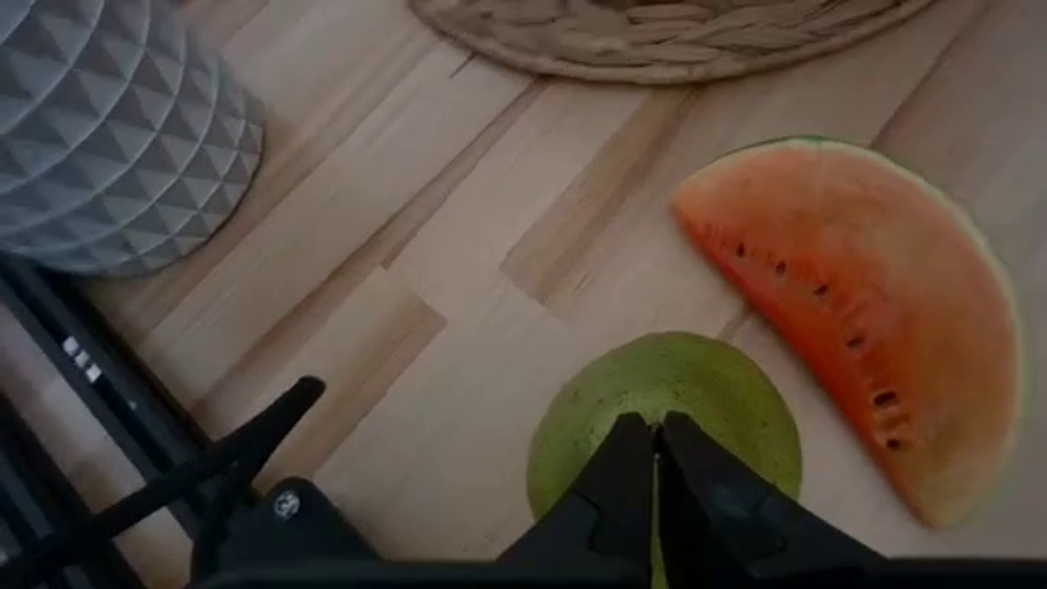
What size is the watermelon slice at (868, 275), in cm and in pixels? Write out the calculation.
Actual span ≈ 12.7 cm
Edge pixels: (763, 145), (1011, 451)
Span in pixels = sqrt((1011 - 763)^2 + (451 - 145)^2) = 394 px
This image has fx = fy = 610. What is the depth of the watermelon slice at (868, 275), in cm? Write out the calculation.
Distance from the camera = focal length * actual span / span in pixels = 610 * 12.7 / 394 = 19.7 cm
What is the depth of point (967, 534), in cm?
19.7
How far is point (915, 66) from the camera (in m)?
0.26
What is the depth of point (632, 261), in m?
0.25
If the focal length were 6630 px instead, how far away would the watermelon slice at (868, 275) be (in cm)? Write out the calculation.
Distance from the camera = focal length * actual span / span in pixels = 6630 * 12.7 / 394 = 213.7 cm
